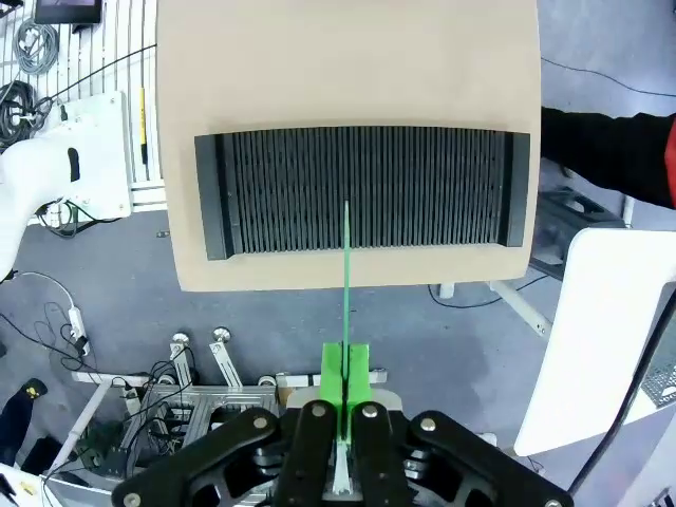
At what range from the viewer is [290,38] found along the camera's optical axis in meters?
0.470

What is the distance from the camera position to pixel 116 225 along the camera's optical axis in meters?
1.409

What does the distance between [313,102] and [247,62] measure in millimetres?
114

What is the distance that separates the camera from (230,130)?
0.511m

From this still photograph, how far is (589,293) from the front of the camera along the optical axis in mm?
653

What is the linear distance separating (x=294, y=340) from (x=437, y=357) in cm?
68.1

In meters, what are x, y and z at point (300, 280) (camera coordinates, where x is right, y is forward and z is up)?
(-0.058, 0.591, -0.026)

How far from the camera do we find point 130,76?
576mm

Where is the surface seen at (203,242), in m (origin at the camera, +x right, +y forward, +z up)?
(-0.209, 0.563, 0.033)

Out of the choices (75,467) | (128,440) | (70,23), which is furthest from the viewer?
(75,467)

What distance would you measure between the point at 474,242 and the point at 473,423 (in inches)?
67.53

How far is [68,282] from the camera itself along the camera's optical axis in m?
1.471

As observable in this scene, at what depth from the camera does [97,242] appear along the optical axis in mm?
1423

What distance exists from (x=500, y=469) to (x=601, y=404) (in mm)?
1015

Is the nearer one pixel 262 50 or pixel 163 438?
pixel 262 50

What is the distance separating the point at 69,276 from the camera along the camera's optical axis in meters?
1.461

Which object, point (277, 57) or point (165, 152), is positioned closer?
point (277, 57)
